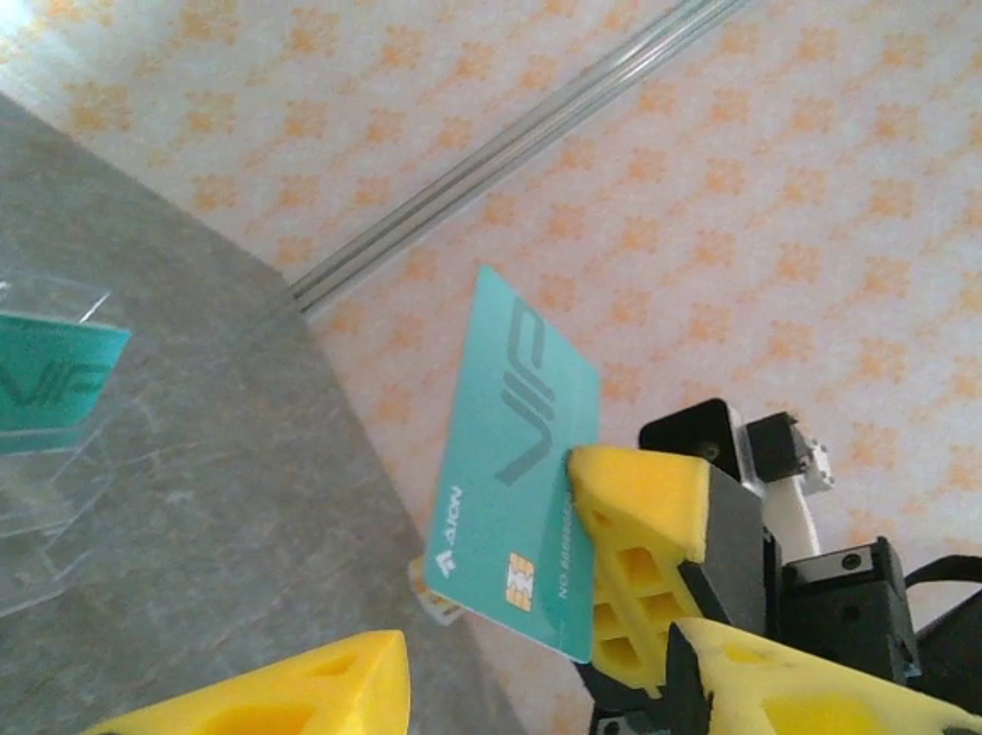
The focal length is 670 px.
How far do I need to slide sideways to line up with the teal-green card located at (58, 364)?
19.7cm left
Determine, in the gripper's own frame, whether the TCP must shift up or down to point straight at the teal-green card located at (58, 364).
down
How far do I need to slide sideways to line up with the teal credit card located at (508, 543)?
0.8cm left
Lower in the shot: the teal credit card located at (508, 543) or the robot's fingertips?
the robot's fingertips
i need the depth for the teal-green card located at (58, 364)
~26.8cm
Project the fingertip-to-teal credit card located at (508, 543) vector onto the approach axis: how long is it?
~4.7cm
